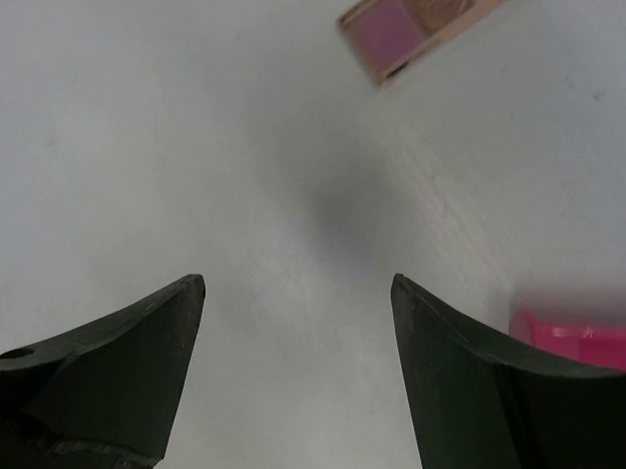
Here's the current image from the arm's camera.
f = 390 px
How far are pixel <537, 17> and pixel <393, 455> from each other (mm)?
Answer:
Estimated: 285 mm.
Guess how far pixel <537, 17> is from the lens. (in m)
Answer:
I'd estimate 0.216 m.
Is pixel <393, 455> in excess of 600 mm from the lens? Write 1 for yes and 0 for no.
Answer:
0
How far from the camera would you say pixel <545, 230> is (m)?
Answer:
Approximately 0.231 m.
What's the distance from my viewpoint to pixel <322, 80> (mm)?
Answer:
It's about 238 mm away.
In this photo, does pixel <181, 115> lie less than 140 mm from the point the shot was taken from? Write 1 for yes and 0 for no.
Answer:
0
